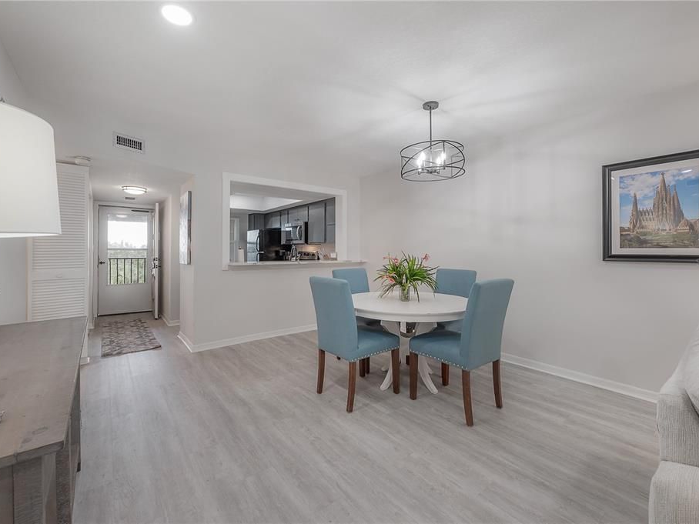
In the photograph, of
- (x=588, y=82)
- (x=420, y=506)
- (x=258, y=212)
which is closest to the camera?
(x=420, y=506)

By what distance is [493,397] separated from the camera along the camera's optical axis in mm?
2597

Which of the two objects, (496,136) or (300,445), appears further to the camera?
(496,136)

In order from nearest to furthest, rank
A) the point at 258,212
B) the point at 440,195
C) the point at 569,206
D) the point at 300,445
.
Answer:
1. the point at 300,445
2. the point at 569,206
3. the point at 440,195
4. the point at 258,212

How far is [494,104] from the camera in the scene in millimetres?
2739

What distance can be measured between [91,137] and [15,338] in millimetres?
2324

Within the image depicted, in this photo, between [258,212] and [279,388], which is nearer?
[279,388]

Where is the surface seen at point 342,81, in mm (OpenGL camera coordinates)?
(-50, 1304, -2374)

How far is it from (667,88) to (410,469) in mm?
3255

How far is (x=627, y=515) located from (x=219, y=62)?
128 inches

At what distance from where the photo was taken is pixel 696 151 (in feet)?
7.79

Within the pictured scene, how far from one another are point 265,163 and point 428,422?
3.45 meters

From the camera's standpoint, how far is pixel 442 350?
2335 mm

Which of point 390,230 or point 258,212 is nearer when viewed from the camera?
point 390,230

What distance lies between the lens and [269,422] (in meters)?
2.21

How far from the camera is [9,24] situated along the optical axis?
5.69ft

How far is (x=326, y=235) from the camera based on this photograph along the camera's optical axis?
5753 mm

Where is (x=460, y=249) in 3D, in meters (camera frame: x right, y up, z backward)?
(1.30, 0.15, -3.85)

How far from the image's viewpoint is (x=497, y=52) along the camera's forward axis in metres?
2.03

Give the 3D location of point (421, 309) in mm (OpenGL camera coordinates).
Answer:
(525, -349, -2413)

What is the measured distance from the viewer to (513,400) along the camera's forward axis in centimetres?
256

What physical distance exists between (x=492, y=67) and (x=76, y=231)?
3.97 meters

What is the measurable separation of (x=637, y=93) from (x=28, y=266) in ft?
17.4
